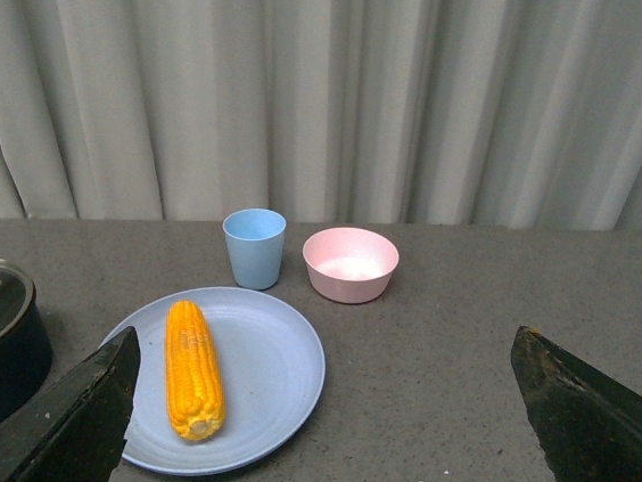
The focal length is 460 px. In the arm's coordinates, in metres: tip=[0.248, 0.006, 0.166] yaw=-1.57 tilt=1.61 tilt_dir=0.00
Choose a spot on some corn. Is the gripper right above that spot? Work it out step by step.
Corn: pixel (192, 369)
Spot straight below the gripper: below the picture
Error right in the picture ≈ -0.088 m
Error up in the picture ≈ 0.217 m
Picture right, in the arm's axes = (cos(yaw), sin(yaw)) = (cos(-1.57), sin(-1.57)) = (0.001, -1.000)
Picture up, in the arm's axes = (-sin(yaw), cos(yaw)) = (1.000, 0.001)
Move = error right × picture right + error up × picture up = -0.088 × (0.001, -1.000) + 0.217 × (1.000, 0.001) = (0.217, 0.088) m
New position = tip + move = (0.248, 0.006) + (0.217, 0.088) = (0.465, 0.094) m
Length of the move = √(0.217² + 0.088²) = 0.234 m
Lined up (within 0.02 m)? 0.234 ≥ 0.02, so no
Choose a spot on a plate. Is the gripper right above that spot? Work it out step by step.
Plate: pixel (268, 369)
Spot straight below the gripper: below the picture
Error right in the picture ≈ -0.025 m
Error up in the picture ≈ 0.261 m
Picture right, in the arm's axes = (cos(yaw), sin(yaw)) = (cos(-1.57), sin(-1.57)) = (0.001, -1.000)
Picture up, in the arm's axes = (-sin(yaw), cos(yaw)) = (1.000, 0.001)
Move = error right × picture right + error up × picture up = -0.025 × (0.001, -1.000) + 0.261 × (1.000, 0.001) = (0.261, 0.025) m
New position = tip + move = (0.248, 0.006) + (0.261, 0.025) = (0.509, 0.031) m
Length of the move = √(0.261² + 0.025²) = 0.262 m
Lined up (within 0.02 m)? 0.262 ≥ 0.02, so no
